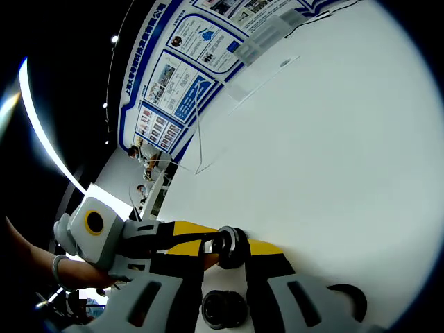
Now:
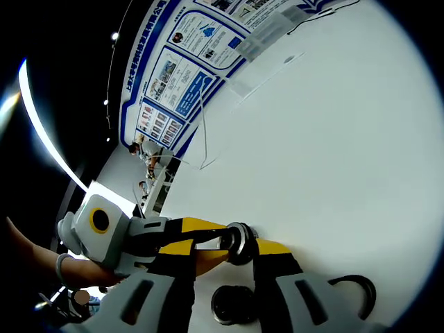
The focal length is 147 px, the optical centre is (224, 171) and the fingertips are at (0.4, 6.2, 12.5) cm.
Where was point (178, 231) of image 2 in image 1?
[170, 234]
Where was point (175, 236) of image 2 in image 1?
[168, 239]
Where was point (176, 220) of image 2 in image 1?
[168, 224]
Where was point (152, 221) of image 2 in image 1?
[146, 224]
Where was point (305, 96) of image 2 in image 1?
[299, 99]
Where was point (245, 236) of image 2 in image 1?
[236, 240]
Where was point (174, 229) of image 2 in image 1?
[166, 232]
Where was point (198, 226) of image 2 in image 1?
[189, 229]
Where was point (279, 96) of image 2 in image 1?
[274, 100]
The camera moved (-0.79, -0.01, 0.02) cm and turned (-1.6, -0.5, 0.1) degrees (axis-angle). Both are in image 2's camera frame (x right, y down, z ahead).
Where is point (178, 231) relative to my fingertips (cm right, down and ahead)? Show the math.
In image 1: (170, 234)
Lens distortion: too large to triangulate
Depth by eye ≈ 13.7 cm
Right of the camera ≈ -4.7 cm
Down from the camera ≈ 6.1 cm
Offset = (right, down, depth) - fingertips = (-4.7, 6.1, 13.7) - (0.4, 6.2, 12.5) = (-5.1, -0.1, 1.2) cm
Between the fingers? no
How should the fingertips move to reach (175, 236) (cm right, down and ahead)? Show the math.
In image 1: (168, 239)
Lens distortion: too large to triangulate
Depth by eye ≈ 13.6 cm
Right of the camera ≈ -5.0 cm
Down from the camera ≈ 6.7 cm
Offset = (right, down, depth) - fingertips = (-5.0, 6.7, 13.6) - (0.4, 6.2, 12.5) = (-5.4, 0.5, 1.1) cm
Between the fingers? no
